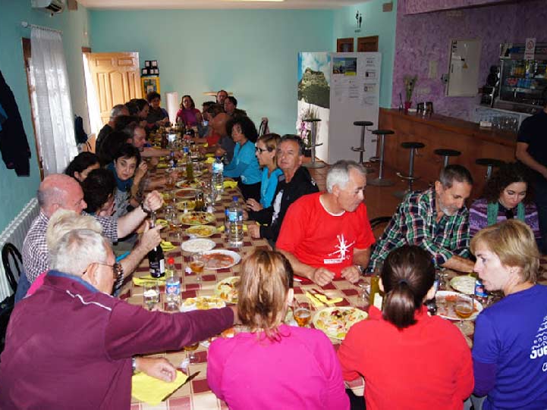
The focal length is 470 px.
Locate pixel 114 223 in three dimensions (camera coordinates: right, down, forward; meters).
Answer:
(-1.11, 0.13, 3.25)

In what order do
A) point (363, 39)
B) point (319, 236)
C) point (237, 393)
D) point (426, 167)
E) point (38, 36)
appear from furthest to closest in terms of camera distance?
point (363, 39) → point (426, 167) → point (38, 36) → point (319, 236) → point (237, 393)

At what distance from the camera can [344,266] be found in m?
3.08

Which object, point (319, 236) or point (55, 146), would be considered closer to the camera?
point (319, 236)

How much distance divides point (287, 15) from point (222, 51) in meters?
1.75

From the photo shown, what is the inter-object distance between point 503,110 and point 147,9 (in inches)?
302

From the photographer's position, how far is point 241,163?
5.52m

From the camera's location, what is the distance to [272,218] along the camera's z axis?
380 centimetres

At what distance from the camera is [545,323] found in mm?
1737

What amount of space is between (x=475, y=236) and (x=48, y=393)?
1.76 m

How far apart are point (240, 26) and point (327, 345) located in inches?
414

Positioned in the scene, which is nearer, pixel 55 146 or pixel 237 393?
pixel 237 393

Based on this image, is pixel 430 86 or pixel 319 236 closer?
pixel 319 236

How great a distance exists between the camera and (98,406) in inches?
63.4

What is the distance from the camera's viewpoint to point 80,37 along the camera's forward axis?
8688 mm

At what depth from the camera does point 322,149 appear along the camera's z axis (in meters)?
9.88

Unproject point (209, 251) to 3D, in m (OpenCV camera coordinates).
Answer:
(-0.42, 0.30, 3.02)

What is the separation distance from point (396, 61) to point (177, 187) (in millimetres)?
5788

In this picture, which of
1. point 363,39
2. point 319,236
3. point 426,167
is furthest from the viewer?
point 363,39

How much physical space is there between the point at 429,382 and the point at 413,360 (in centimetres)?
10

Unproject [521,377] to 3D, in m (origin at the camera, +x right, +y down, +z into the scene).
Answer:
(0.93, 0.65, 1.79)

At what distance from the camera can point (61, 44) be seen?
6445 millimetres

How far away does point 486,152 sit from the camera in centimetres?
647
